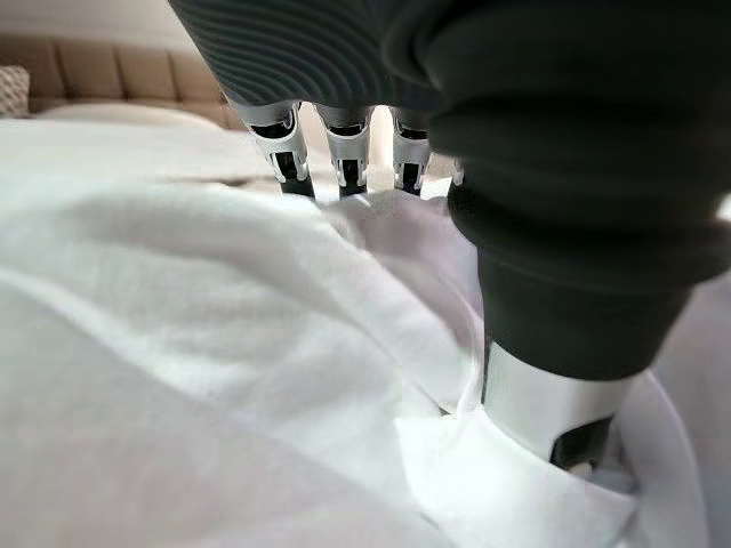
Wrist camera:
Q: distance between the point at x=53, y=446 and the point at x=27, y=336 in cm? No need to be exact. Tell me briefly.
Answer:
Roughly 3 cm.
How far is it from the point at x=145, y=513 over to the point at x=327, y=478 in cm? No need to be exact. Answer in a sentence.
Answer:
They're about 3 cm apart.
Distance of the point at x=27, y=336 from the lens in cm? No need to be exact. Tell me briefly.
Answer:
Close to 8 cm.
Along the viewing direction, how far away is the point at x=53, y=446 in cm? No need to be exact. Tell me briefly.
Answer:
Estimated at 7 cm.
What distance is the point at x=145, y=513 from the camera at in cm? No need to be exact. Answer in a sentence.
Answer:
The point at x=145, y=513 sits about 6 cm away.
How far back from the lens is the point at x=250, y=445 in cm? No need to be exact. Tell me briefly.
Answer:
8 cm from the camera.
